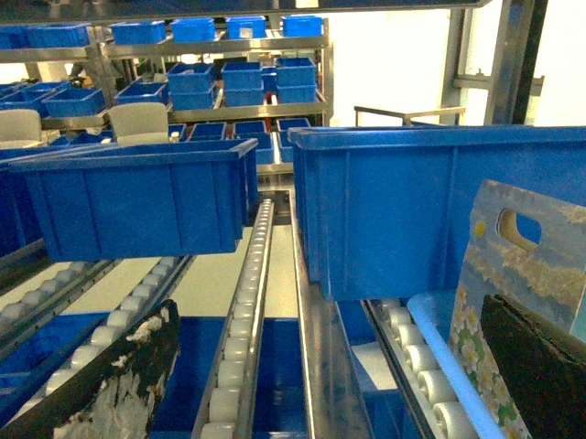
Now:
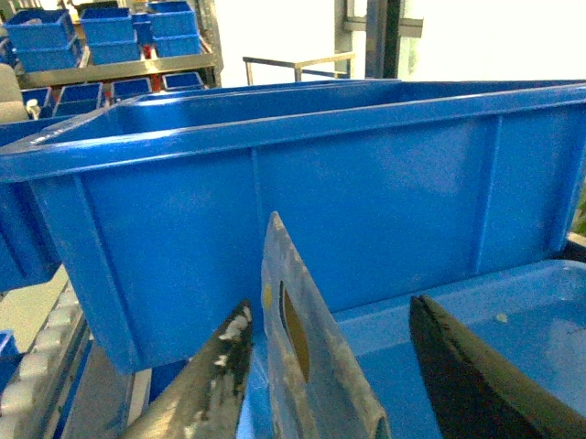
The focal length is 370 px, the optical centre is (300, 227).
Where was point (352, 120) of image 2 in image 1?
[526, 134]
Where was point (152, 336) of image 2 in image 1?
[355, 274]
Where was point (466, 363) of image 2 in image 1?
on the gripper
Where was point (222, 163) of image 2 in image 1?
[433, 155]
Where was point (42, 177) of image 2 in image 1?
[331, 149]
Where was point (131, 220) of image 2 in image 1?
[367, 186]
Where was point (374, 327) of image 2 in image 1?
hidden
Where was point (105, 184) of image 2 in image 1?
[360, 159]
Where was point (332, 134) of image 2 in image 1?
[511, 143]
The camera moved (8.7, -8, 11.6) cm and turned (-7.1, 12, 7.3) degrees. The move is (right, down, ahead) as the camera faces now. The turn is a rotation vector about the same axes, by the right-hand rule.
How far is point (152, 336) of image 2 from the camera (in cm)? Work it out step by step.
Match in image 1: (355, 274)
Lens distortion: small
Corrected for the turn = (355, 274) rotated by (7.1, -12, -7.3) degrees = (280, 225)
Disparity in x = 280 − 152 = 128 px
Pixels from centre = 280 − 300 = -20 px
Depth = (focal length × move right − pixels from centre × move ahead) ÷ disparity = (370 × 8.7 − (-20) × 11.6) ÷ 128 = (3219 − (-232)) ÷ 128 = 3451 ÷ 128 = 27.0 cm
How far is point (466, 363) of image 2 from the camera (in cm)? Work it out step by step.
Match in image 1: it moves with the camera, so can't triangulate
Depth by eye ≈ 7.6 cm
